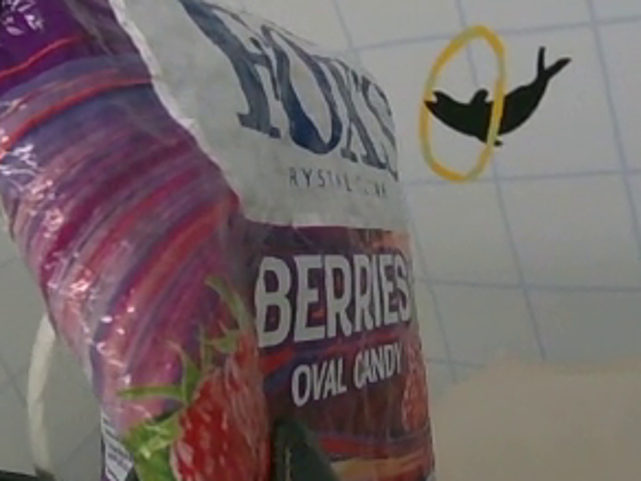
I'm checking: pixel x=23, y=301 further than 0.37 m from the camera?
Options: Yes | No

Yes

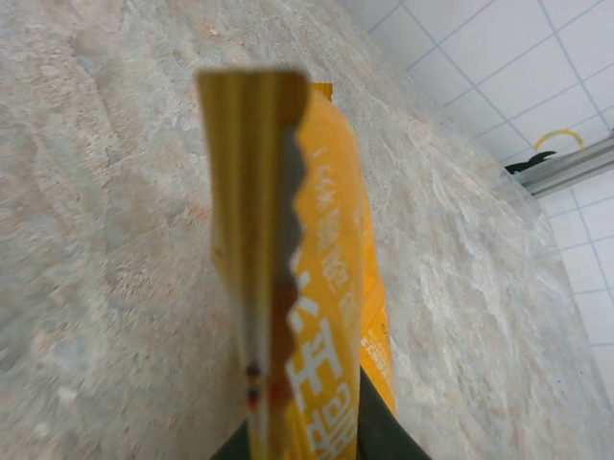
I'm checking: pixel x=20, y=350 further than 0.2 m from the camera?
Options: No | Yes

No

